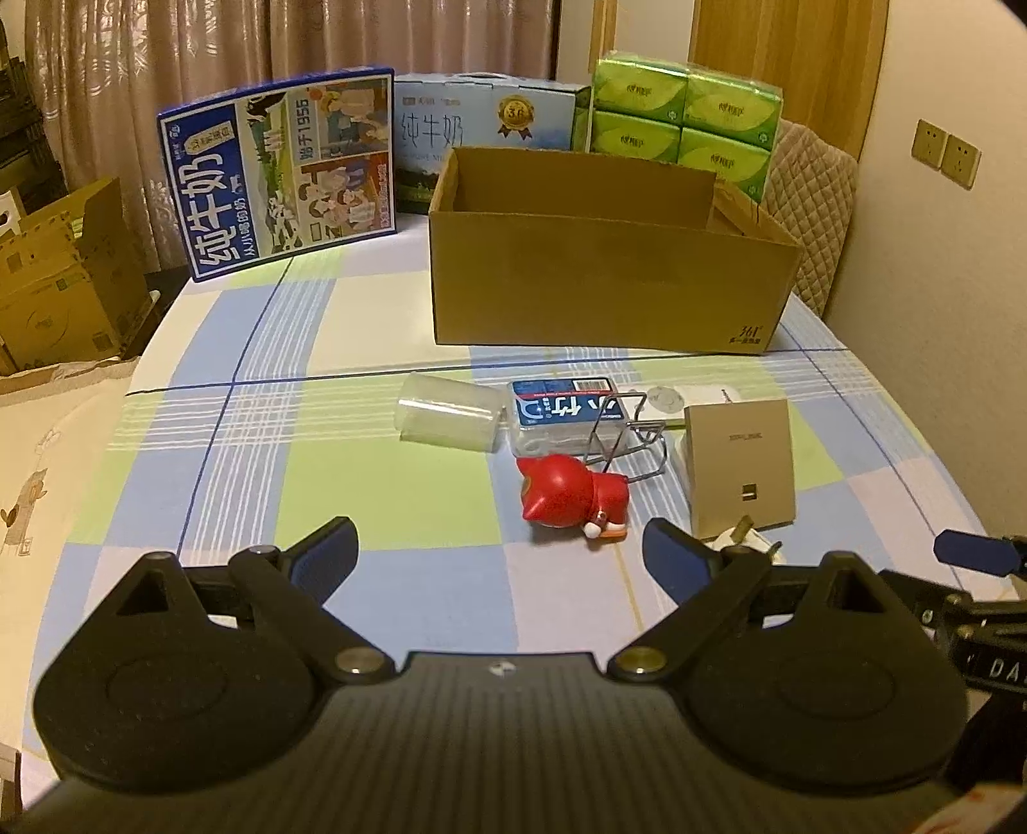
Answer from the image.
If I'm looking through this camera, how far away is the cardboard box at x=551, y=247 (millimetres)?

Approximately 356 millimetres.

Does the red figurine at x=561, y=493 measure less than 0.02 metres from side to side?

no

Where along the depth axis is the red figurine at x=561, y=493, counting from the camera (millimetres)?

It's 268 millimetres away.

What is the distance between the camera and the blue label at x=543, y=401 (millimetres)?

Looks like 335 millimetres.

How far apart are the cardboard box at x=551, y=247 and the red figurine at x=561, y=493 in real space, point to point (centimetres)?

~19.4 centimetres

